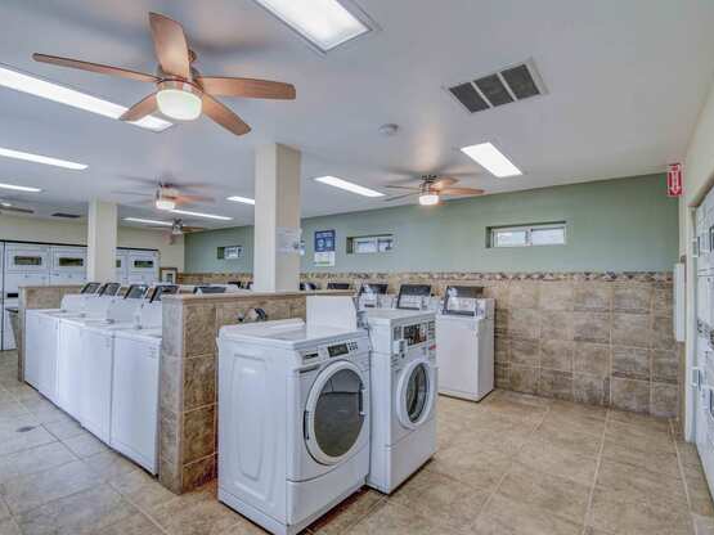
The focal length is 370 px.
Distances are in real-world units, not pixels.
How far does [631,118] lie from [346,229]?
15.0ft

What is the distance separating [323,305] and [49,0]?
6.94 ft

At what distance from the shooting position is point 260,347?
2.05 metres

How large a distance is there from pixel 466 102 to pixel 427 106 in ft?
0.83

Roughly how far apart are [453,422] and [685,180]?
3.12 meters

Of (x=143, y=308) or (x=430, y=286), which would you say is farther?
(x=430, y=286)

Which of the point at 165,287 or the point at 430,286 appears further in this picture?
the point at 430,286

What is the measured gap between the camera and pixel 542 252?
16.2 ft

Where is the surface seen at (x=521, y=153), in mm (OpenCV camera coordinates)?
(1546, -1077, 3649)

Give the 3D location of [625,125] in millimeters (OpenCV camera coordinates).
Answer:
(2056, -1093, 3014)

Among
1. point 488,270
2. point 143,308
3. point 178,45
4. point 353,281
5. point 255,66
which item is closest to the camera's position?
point 178,45

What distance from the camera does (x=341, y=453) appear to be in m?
2.21

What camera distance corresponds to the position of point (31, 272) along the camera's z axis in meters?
7.14

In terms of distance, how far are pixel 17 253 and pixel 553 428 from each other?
9323 millimetres

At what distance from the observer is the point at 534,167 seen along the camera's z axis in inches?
161

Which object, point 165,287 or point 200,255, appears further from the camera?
point 200,255

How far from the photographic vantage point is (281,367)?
1.96 m

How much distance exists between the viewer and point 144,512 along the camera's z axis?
213 centimetres

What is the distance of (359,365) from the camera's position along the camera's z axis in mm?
2337

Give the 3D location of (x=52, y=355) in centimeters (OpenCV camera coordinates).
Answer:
(-323, 93, 376)

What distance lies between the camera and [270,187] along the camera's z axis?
339cm

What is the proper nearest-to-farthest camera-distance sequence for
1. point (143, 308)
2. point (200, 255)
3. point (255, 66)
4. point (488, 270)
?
point (255, 66) < point (143, 308) < point (488, 270) < point (200, 255)

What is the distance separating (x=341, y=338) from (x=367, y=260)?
440 centimetres
